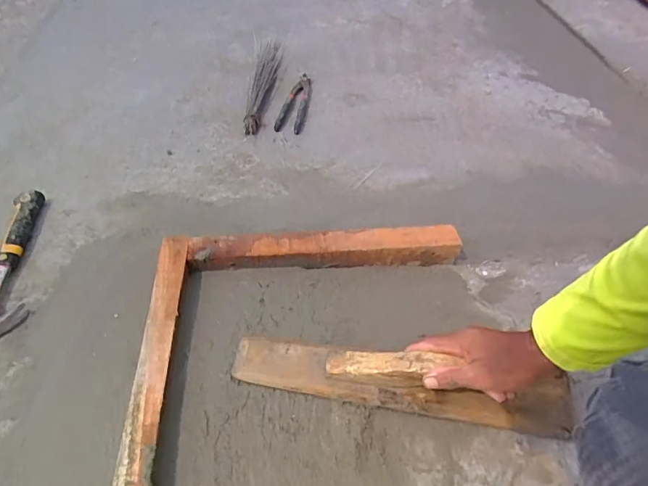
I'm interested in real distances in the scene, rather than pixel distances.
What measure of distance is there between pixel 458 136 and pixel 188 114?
23.23 inches

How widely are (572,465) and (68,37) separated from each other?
57.86 inches

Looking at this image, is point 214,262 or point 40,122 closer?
point 214,262

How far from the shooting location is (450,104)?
104.3cm

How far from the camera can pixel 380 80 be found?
43.20 inches

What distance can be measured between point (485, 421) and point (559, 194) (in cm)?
49.8

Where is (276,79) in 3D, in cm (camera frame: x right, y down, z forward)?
(-11.4, -39.0, 109.1)

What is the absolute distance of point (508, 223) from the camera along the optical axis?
31.05 inches

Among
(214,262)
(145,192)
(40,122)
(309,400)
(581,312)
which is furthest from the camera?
(40,122)

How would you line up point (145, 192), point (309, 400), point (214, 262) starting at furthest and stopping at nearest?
point (145, 192) → point (214, 262) → point (309, 400)

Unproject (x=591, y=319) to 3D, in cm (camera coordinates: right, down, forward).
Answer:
(24.1, 6.9, 41.4)

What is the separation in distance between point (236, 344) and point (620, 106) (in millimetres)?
996

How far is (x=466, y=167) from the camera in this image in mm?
882

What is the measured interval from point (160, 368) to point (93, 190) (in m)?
0.45

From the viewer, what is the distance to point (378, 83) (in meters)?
1.08

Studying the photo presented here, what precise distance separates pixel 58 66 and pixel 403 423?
1318mm

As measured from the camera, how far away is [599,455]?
214mm

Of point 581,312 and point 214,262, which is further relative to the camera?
point 214,262

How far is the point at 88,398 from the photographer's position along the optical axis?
1.843 feet

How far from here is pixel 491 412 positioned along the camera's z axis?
52.2 centimetres

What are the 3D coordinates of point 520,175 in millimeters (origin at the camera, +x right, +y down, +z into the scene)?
(375, -128, 874)

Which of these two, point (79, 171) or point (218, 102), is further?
point (218, 102)

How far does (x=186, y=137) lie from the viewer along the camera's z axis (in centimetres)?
94.8
